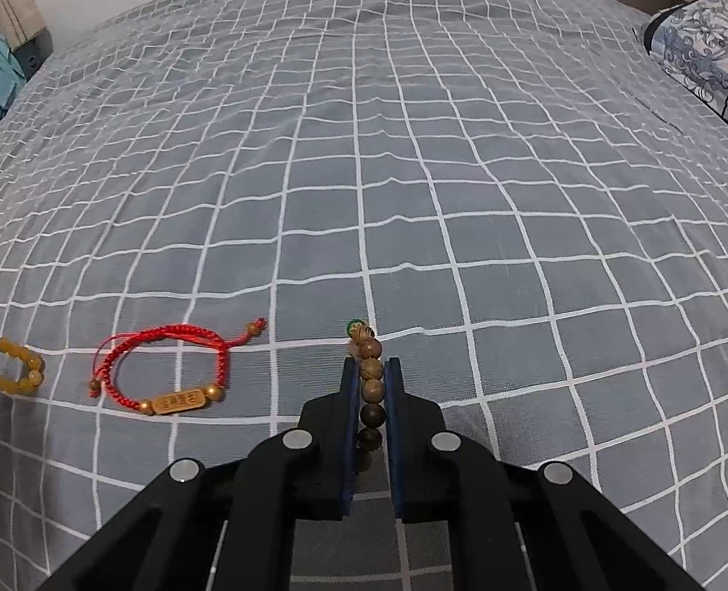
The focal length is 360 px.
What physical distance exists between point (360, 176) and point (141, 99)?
40.6 centimetres

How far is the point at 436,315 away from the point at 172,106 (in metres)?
0.408

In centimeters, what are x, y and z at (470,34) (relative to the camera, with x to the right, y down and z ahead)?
(16.6, -41.0, 44.3)

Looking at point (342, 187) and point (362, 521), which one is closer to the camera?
point (362, 521)

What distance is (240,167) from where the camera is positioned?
0.252 meters

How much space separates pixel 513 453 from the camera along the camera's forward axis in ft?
0.448

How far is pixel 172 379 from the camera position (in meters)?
0.157

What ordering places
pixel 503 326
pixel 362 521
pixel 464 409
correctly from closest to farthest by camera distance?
pixel 362 521
pixel 464 409
pixel 503 326

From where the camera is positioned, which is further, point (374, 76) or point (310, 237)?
point (374, 76)

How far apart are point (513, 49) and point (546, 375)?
1.615 ft

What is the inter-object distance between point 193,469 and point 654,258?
0.266 m

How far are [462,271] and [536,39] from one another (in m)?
0.539

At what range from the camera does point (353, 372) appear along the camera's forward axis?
0.106 m

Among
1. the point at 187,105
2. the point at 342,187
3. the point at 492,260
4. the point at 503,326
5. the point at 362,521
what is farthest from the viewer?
the point at 187,105

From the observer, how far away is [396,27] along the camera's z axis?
462mm

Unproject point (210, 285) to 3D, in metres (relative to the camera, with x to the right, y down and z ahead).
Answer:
(-0.086, -0.005, 0.190)

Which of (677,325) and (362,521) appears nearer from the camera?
(362,521)

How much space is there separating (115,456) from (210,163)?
0.741 ft

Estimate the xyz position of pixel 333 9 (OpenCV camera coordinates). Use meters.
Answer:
(-0.060, -0.511, 0.499)

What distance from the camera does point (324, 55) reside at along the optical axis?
403mm

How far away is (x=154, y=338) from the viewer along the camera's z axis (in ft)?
0.548

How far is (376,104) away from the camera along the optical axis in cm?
31.2

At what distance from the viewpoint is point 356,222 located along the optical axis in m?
0.210
